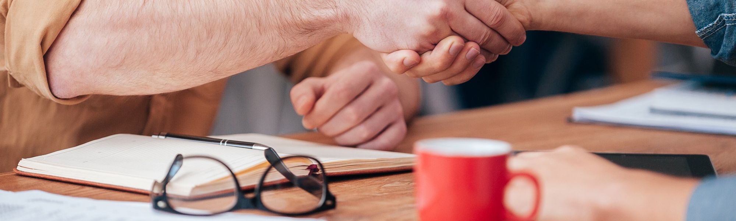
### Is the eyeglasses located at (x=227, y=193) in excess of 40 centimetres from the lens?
Yes.

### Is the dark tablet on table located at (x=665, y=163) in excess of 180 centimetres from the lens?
No.

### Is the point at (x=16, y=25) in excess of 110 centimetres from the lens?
No.

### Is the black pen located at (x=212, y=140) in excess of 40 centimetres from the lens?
Yes.

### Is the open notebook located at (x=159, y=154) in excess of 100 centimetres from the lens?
No.

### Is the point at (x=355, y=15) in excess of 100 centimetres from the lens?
No.

